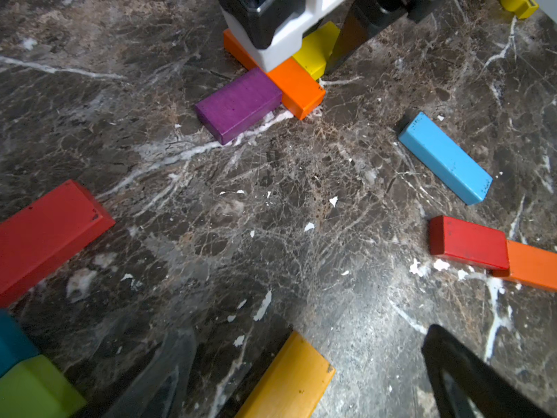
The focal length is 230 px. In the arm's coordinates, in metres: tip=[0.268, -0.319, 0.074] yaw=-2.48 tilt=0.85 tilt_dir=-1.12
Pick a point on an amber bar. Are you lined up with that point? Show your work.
Amber bar: at (286, 377)
Spot straight below the gripper: (282, 320)
Gap right in the picture: about 0.001 m
Gap up in the picture: about -0.025 m
Picture right, in the arm's axes = (cos(yaw), sin(yaw)) = (cos(-2.48), sin(-2.48)) = (-0.789, -0.614)
Picture up, in the arm's axes = (-sin(yaw), cos(yaw)) = (0.614, -0.789)
Move = gap right * picture right + gap up * picture up = 0.001 * (-0.789, -0.614) + (-0.025) * (0.614, -0.789) = (-0.016, 0.019) m
Goal = tip + move = (0.268, -0.319) + (-0.016, 0.019) = (0.252, -0.300) m
Length of the move = sqrt((-0.016)^2 + 0.019^2) = 0.025 m
Lined up (within 0.02 m)? 0.025 >= 0.02, so no
